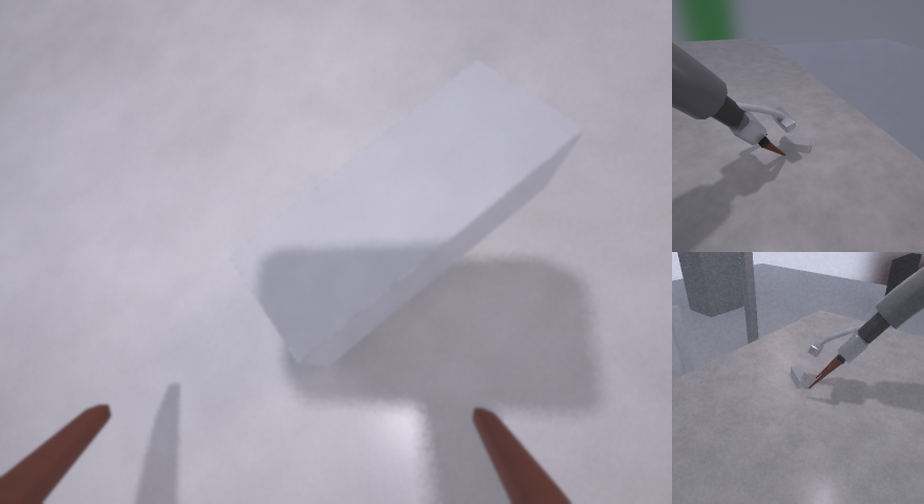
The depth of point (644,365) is 7.9 centimeters.
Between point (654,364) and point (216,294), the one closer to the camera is point (654,364).
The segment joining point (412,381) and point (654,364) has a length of 5.5 centimeters.
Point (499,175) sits 7.4 centimeters from the camera.
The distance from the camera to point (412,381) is 8.9 centimeters.
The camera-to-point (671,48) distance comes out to 10.3 centimeters.
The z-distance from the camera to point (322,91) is 12.8 centimeters.
